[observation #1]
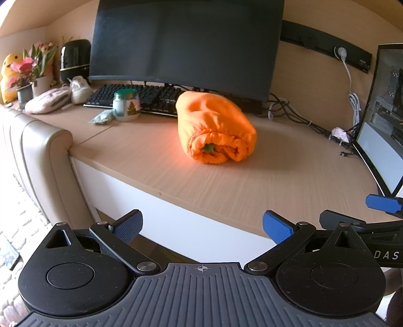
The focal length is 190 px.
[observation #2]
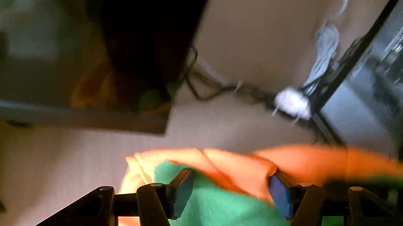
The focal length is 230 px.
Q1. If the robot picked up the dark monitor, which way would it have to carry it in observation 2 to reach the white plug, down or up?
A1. down

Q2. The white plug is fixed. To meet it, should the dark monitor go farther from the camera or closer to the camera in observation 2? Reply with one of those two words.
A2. farther

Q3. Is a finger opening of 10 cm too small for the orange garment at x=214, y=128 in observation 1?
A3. yes

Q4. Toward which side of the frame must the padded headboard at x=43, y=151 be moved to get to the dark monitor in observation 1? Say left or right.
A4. right

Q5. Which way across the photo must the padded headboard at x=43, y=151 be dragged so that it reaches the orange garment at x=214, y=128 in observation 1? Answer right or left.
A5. right

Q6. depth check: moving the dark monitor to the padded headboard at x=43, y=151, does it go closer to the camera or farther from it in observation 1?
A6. closer

